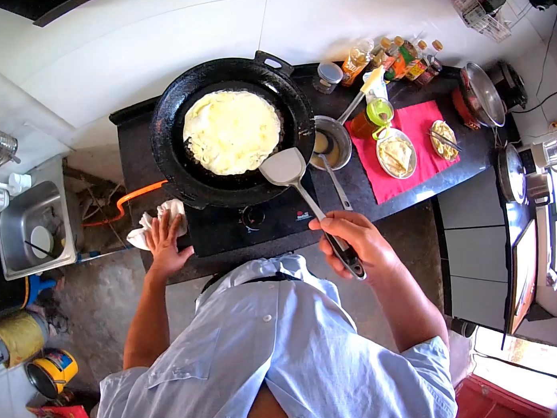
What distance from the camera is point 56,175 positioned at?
1.911 ft

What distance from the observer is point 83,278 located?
1.176 m

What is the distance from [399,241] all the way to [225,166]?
1.567 m

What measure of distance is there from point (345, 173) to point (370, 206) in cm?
13.3

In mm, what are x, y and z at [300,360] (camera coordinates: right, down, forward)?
(29, 165, 232)

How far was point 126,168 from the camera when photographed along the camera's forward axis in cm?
62.3

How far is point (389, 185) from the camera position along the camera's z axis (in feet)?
2.485

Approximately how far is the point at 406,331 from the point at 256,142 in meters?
0.498

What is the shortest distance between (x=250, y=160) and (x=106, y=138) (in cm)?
60.9

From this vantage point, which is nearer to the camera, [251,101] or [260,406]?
[260,406]

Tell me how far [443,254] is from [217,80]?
196.6 centimetres

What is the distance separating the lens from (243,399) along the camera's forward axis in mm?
177

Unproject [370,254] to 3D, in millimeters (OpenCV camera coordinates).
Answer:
(128, 62, 318)

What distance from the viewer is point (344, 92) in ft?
2.627

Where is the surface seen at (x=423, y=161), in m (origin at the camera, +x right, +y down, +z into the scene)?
(0.563, -0.171, 0.807)

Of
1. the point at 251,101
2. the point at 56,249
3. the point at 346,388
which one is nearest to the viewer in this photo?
the point at 346,388

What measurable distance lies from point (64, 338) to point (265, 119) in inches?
74.58

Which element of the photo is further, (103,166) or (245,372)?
(103,166)

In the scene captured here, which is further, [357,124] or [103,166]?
[103,166]

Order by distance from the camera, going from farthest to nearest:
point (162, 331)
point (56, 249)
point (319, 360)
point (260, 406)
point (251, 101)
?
1. point (56, 249)
2. point (251, 101)
3. point (162, 331)
4. point (319, 360)
5. point (260, 406)

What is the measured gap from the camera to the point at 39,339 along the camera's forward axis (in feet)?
2.700

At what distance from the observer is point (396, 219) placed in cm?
166.3

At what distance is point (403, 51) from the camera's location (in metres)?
0.618
